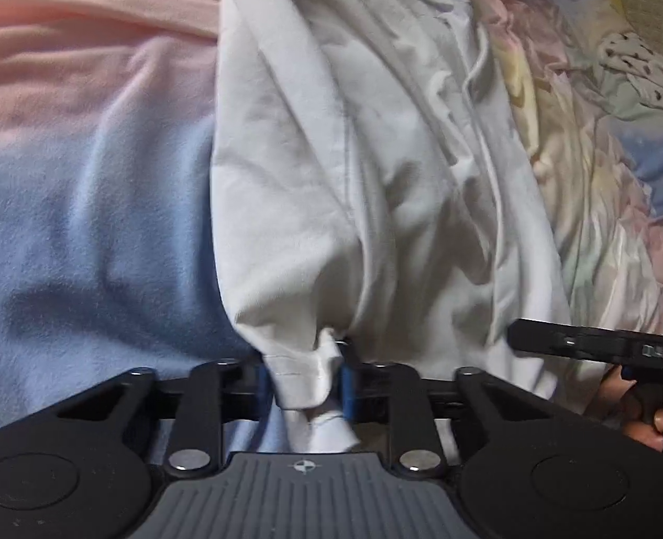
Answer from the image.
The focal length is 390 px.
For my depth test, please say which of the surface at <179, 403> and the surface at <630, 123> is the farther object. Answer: surface at <630, 123>
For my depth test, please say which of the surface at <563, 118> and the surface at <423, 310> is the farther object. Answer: surface at <563, 118>
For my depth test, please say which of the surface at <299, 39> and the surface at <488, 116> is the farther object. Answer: surface at <488, 116>
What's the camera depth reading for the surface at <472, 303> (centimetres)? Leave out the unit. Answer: 20.2
